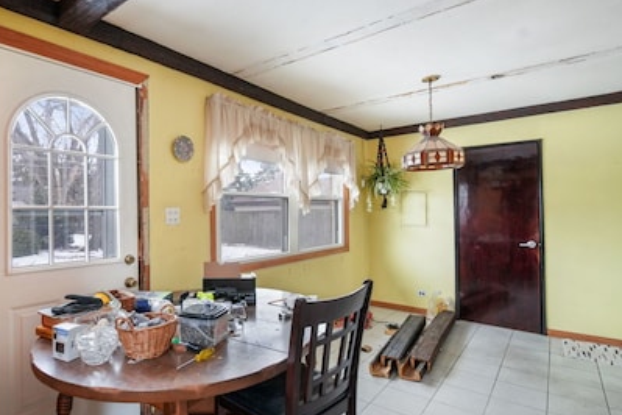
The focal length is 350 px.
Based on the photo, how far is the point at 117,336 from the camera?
4.06ft

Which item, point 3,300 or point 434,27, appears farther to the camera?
point 434,27

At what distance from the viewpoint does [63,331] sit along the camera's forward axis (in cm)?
116

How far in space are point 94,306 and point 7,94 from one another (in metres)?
1.09

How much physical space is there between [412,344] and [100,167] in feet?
9.69

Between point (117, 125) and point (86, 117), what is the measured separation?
17 centimetres

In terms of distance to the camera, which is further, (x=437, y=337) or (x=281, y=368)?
(x=437, y=337)

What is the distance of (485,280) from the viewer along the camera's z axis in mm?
4250

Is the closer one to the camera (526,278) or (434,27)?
(434,27)

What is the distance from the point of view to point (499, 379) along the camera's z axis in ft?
9.65

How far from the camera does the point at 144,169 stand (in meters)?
2.08

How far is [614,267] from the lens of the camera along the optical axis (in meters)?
3.78

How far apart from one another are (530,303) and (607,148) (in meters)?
1.65

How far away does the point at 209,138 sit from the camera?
252cm

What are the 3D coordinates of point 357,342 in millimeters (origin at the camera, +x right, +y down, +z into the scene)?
(166, 544, 1448)

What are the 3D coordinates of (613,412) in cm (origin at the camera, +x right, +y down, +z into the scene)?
(189, 132, 256)

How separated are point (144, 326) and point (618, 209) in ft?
14.0

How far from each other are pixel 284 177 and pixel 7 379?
254 centimetres

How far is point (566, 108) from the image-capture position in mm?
3879

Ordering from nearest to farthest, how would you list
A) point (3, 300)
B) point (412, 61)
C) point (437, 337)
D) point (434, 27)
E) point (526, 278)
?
point (3, 300) → point (434, 27) → point (412, 61) → point (437, 337) → point (526, 278)

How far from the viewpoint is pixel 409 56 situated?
8.67 feet

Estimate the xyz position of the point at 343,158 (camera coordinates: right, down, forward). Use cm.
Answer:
(32, -57, 424)

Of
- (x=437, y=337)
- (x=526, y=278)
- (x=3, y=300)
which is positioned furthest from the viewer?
(x=526, y=278)
